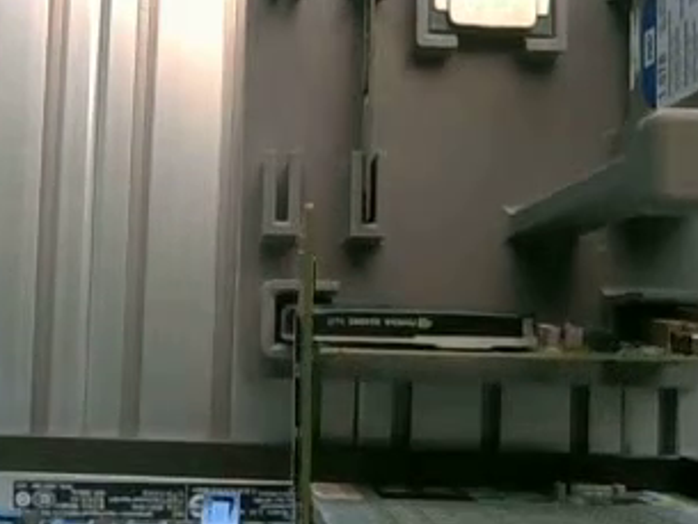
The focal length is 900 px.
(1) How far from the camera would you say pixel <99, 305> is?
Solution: That's 0.385 m.
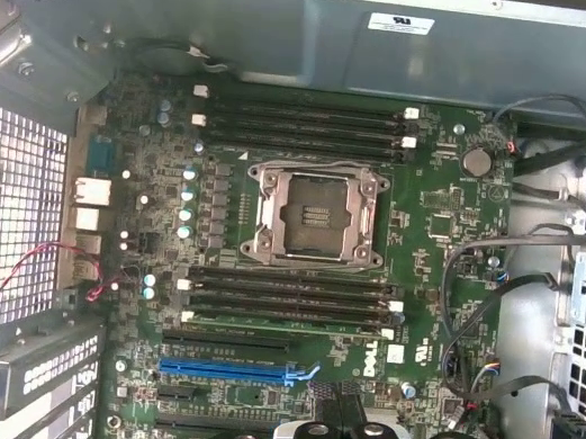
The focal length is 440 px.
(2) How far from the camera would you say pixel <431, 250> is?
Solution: That's 0.324 m.
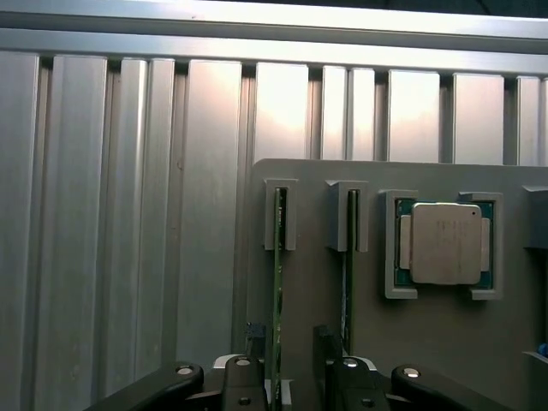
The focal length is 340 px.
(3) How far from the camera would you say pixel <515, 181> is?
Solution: That's 0.195 m.
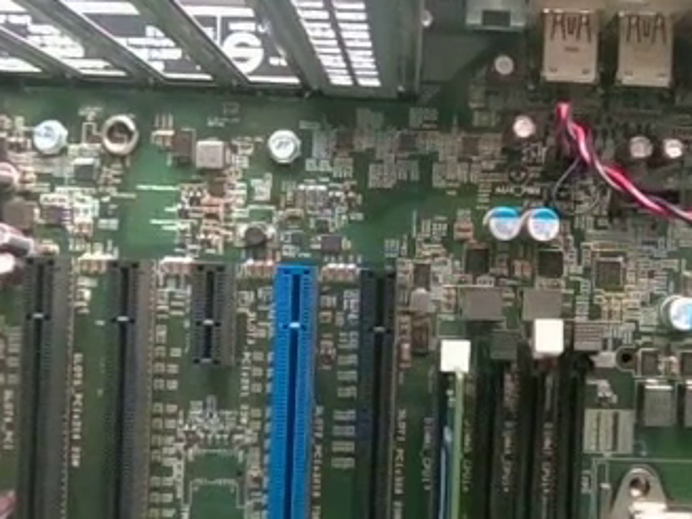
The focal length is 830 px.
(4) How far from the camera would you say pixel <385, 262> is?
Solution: That's 0.212 m.
